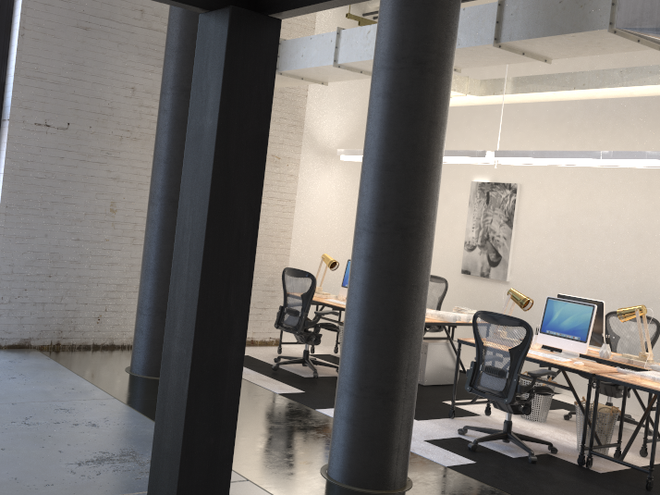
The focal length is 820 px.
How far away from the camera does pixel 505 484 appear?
18.9 ft

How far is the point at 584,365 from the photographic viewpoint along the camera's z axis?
6.76 m

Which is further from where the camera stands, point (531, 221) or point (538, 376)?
point (531, 221)

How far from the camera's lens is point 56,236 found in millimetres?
8343

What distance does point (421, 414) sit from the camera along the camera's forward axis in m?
7.52

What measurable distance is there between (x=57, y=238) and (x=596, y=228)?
5802 mm

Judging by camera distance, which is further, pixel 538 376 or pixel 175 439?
pixel 538 376

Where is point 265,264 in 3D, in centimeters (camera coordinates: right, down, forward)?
(-79, 20, 1002)

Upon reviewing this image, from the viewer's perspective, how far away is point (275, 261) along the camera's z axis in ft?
33.1

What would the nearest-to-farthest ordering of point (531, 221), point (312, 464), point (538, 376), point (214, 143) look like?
1. point (214, 143)
2. point (312, 464)
3. point (538, 376)
4. point (531, 221)

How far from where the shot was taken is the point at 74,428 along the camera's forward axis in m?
5.75

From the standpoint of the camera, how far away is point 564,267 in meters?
9.49

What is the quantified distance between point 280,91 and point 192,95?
791 centimetres

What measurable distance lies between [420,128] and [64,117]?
14.9ft

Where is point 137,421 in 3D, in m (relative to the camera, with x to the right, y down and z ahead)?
(-1.45, 1.31, 6.14)

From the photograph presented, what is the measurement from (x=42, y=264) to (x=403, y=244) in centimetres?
459

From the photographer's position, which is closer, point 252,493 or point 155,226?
point 252,493

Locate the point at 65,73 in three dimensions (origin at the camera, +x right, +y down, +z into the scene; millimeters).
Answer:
(-2720, -1785, 8215)

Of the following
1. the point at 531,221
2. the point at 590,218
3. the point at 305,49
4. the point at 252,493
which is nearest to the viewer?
the point at 252,493

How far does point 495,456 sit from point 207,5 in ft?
16.8

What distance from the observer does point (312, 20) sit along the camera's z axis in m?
10.1

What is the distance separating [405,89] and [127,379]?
393cm

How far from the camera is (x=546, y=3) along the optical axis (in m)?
5.39
